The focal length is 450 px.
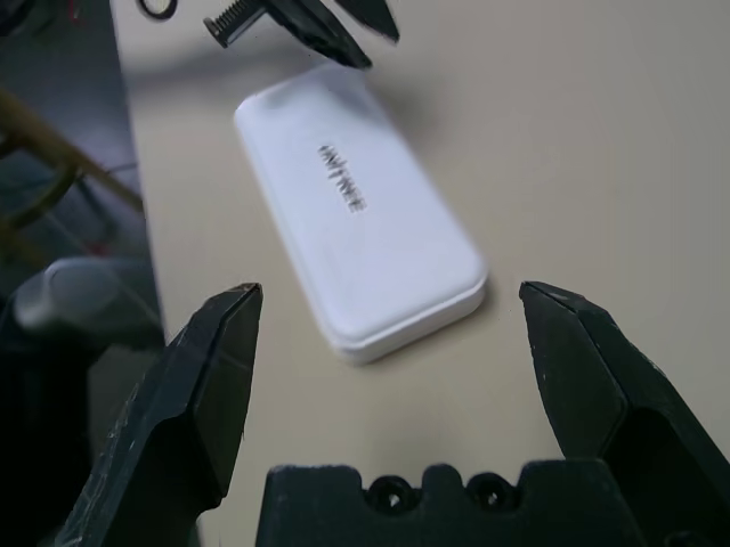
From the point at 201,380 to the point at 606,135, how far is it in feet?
0.928

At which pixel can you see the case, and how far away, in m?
(365, 228), 0.260 m

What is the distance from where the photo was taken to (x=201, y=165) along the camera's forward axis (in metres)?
0.307

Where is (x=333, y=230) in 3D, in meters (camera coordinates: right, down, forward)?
(-0.014, -0.024, 0.262)

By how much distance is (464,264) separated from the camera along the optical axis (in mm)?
239

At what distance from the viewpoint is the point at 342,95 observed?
314 mm

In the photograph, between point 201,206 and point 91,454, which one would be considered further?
point 91,454

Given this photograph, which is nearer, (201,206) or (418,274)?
(418,274)

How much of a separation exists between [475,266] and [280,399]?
12.1 centimetres

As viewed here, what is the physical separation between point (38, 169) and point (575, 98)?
1.688 m

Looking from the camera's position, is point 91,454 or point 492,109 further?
point 91,454

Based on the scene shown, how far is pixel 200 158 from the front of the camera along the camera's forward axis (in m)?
0.311

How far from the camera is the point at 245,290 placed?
0.112 metres

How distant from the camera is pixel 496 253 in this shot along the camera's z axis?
244mm

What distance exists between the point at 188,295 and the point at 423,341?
135 millimetres

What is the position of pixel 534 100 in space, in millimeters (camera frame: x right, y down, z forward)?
(116, -113, 295)

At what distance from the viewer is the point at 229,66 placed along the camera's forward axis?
357mm

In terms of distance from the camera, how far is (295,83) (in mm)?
328
